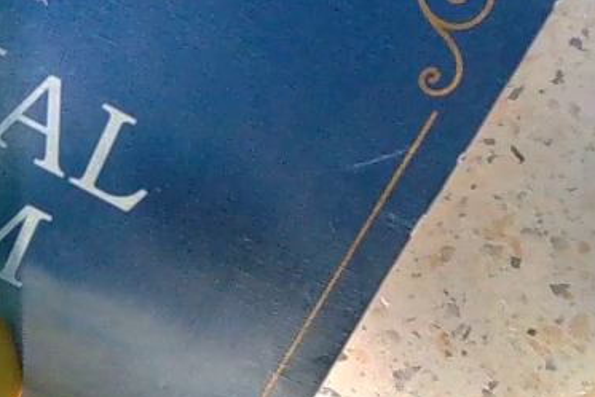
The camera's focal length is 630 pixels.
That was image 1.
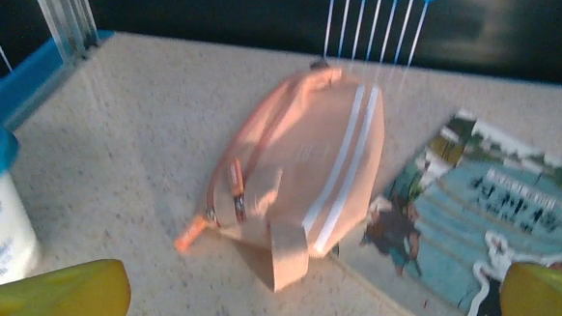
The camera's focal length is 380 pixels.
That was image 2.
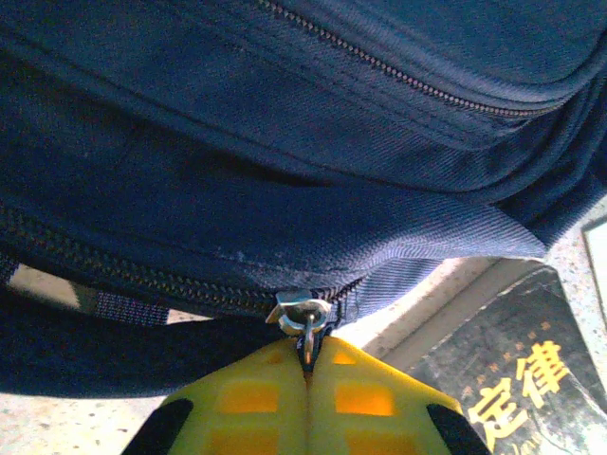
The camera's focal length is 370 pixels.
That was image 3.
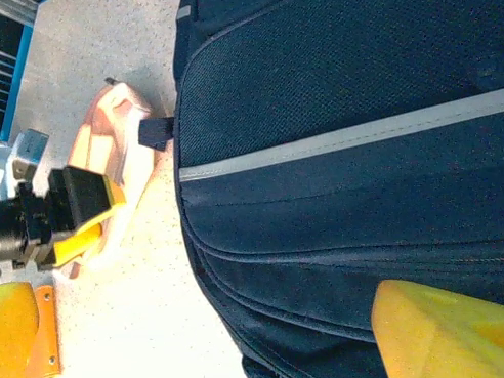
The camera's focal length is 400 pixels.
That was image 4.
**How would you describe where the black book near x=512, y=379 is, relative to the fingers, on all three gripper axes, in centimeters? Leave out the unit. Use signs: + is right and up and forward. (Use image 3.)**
[9.3, -6.4, 5.1]

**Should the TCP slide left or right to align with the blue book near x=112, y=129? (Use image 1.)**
left

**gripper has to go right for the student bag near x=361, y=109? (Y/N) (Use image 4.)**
Y.

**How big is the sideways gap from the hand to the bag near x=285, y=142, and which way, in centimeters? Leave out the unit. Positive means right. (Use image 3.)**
-0.7

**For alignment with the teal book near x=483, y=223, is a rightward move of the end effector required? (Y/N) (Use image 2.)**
Y.

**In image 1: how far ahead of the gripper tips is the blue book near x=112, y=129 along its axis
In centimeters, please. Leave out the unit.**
0.6

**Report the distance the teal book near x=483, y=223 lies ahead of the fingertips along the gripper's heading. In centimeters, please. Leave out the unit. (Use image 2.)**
16.7

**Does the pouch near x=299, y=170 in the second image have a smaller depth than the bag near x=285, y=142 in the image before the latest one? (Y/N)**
N.

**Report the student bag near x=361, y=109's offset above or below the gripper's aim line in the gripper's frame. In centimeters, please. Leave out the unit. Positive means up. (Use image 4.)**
1.0

